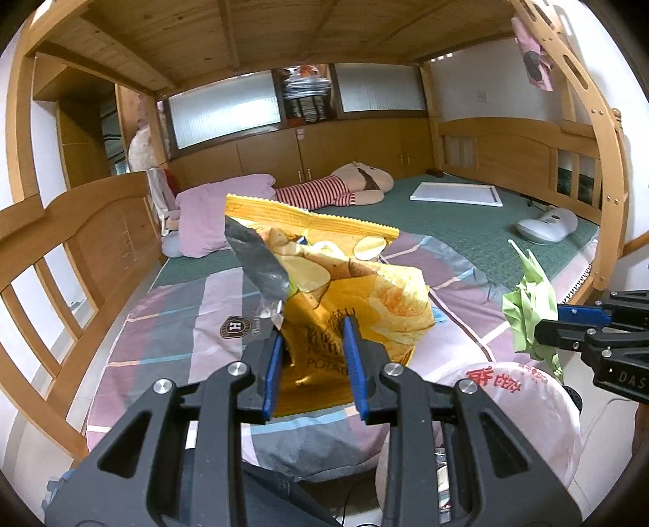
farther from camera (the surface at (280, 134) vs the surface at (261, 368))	the surface at (280, 134)
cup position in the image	not visible
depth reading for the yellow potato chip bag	11.4 cm
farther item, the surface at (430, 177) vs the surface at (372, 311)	the surface at (430, 177)
